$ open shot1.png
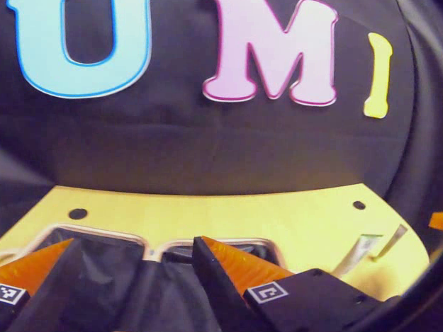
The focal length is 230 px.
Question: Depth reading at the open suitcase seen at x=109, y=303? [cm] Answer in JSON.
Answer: {"result_cm": 25.6}

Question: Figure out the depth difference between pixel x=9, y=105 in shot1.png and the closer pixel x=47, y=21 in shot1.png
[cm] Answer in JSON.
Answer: {"result_cm": 8.3}

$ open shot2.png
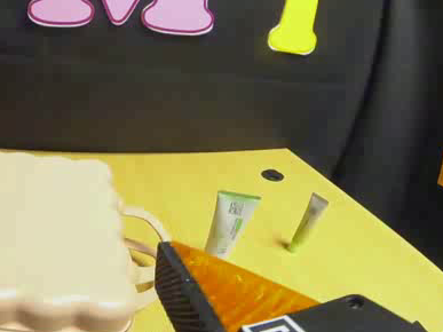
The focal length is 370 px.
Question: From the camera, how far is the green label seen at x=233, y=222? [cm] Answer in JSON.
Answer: {"result_cm": 51.8}

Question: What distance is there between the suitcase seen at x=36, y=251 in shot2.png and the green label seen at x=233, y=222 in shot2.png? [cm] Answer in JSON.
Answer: {"result_cm": 27.4}

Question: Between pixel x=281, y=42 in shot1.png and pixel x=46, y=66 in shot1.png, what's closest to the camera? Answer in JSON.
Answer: {"result": "pixel x=46, y=66 in shot1.png"}

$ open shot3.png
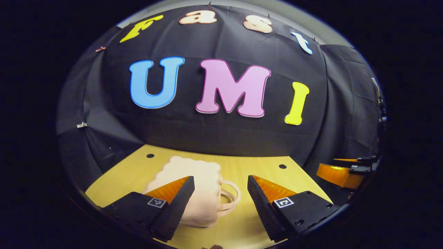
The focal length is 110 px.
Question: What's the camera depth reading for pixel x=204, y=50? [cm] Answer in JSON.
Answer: {"result_cm": 42.2}

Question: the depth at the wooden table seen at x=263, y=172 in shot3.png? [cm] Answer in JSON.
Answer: {"result_cm": 56.0}

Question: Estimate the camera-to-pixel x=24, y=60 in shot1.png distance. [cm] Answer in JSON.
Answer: {"result_cm": 28.1}

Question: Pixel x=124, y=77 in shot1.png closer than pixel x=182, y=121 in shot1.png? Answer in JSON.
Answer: {"result": true}

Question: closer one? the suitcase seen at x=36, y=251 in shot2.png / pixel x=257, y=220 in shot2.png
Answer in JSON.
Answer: {"result": "suitcase seen at x=36, y=251 in shot2.png"}

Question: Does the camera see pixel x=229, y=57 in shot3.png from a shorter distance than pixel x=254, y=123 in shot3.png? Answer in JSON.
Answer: {"result": true}

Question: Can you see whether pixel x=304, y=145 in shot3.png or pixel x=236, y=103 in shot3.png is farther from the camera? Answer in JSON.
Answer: {"result": "pixel x=304, y=145 in shot3.png"}

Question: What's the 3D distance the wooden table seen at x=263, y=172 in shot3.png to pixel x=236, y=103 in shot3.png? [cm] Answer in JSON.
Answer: {"result_cm": 47.1}

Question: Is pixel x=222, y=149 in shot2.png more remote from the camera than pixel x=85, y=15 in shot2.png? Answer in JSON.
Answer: {"result": true}

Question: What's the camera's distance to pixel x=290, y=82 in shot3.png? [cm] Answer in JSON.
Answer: {"result_cm": 50.0}

